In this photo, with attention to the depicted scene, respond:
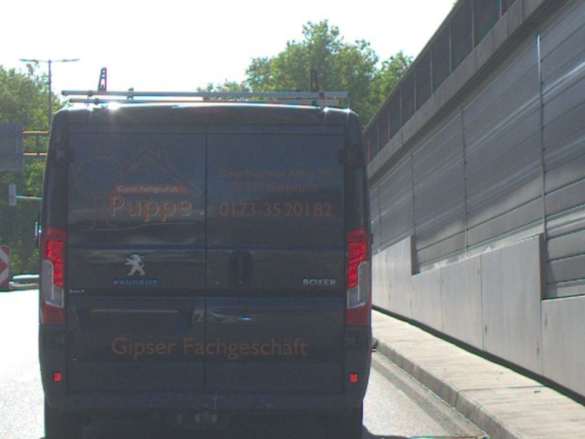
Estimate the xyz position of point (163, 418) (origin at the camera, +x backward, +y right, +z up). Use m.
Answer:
(-14.51, -0.75, -1.14)

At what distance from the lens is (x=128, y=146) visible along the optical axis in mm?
14621

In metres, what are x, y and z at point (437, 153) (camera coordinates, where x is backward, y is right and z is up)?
(-30.51, 1.76, 0.80)

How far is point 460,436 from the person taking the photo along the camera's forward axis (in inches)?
675

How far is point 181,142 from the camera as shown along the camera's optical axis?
14654 millimetres

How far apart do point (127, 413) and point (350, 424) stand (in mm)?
1305

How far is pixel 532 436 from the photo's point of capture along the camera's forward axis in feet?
51.8

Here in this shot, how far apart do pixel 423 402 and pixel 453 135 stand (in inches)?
335

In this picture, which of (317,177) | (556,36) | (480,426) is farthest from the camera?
(556,36)

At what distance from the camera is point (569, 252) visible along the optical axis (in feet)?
62.5

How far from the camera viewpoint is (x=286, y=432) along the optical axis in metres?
15.3

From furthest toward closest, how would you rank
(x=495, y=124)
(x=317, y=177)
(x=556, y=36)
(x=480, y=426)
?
1. (x=495, y=124)
2. (x=556, y=36)
3. (x=480, y=426)
4. (x=317, y=177)

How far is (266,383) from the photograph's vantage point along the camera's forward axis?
48.1 feet

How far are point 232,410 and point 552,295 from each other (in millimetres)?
5706

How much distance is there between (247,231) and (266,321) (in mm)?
530

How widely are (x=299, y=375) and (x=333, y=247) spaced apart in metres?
0.77

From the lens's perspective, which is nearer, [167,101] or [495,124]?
[167,101]

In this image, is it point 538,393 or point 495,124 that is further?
point 495,124

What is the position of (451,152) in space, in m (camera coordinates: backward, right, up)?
(-28.71, 1.82, 0.76)

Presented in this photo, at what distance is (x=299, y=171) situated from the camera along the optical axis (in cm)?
1468

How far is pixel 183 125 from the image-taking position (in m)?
14.6

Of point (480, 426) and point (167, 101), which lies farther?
point (480, 426)

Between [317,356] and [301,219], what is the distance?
798 millimetres
